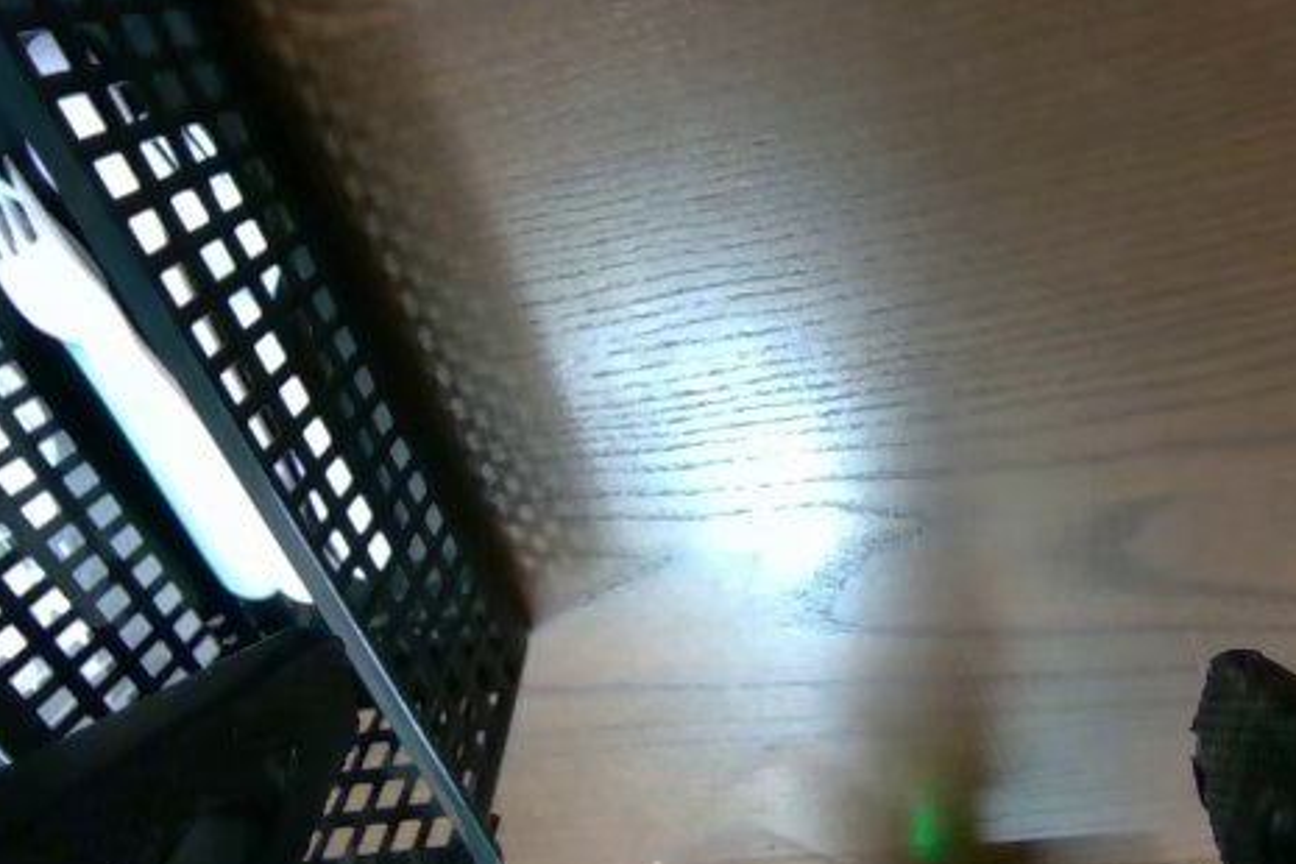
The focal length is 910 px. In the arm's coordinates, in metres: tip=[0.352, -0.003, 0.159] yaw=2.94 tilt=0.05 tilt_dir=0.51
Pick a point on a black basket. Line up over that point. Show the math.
Black basket: pixel (79, 45)
Spot straight below the gripper: (792, 227)
Gap right in the picture ≈ -0.142 m
Gap up in the picture ≈ 0.053 m
Picture right, in the arm's axes = (cos(yaw), sin(yaw)) = (cos(2.94), sin(2.94)) = (-0.980, 0.200)
Picture up, in the arm's axes = (-sin(yaw), cos(yaw)) = (-0.200, -0.980)
Move = gap right × picture right + gap up × picture up = -0.142 × (-0.980, 0.200) + 0.053 × (-0.200, -0.980) = (0.129, -0.080) m
Target = tip + move = (0.352, -0.003) + (0.129, -0.080) = (0.481, -0.083) m
Distance to move = √(0.129² + (-0.080)²) = 0.152 m
Lined up to begin with (within 0.02 m)? 0.152 ≥ 0.02, so no
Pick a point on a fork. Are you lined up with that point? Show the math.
Fork: pixel (40, 266)
Spot straight below the gripper: (792, 227)
Gap right in the picture ≈ -0.210 m
Gap up in the picture ≈ -0.010 m
Picture right, in the arm's axes = (cos(yaw), sin(yaw)) = (cos(2.94), sin(2.94)) = (-0.980, 0.200)
Picture up, in the arm's axes = (-sin(yaw), cos(yaw)) = (-0.200, -0.980)
Move = gap right × picture right + gap up × picture up = -0.210 × (-0.980, 0.200) + (-0.010) × (-0.200, -0.980) = (0.208, -0.032) m
Target = tip + move = (0.352, -0.003) + (0.208, -0.032) = (0.560, -0.035) m
Distance to move = √(0.208² + (-0.032)²) = 0.210 m
Lined up (within 0.02 m)? 0.210 ≥ 0.02, so no
